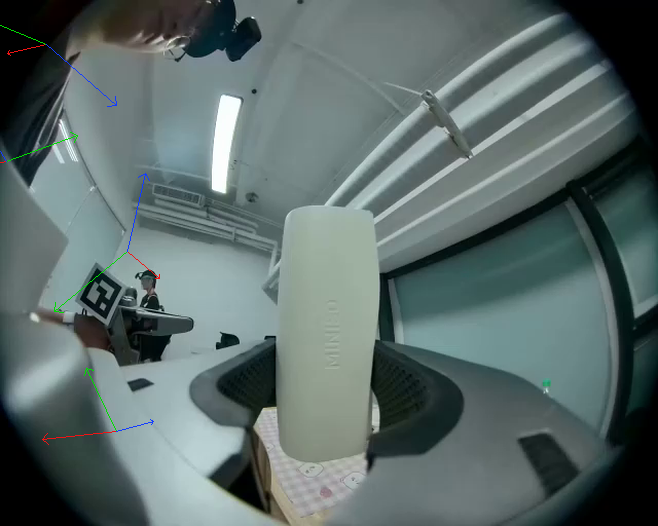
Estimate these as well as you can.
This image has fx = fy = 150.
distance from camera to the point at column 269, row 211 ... 2.66 metres.
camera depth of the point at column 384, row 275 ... 1.48 metres.
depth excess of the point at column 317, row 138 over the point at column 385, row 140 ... 0.94 metres.
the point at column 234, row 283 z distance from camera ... 2.45 metres.
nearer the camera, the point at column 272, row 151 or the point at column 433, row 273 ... The point at column 433, row 273.
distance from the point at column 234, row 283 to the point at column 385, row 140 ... 2.79 metres.
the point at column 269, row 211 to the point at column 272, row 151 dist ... 1.14 metres.
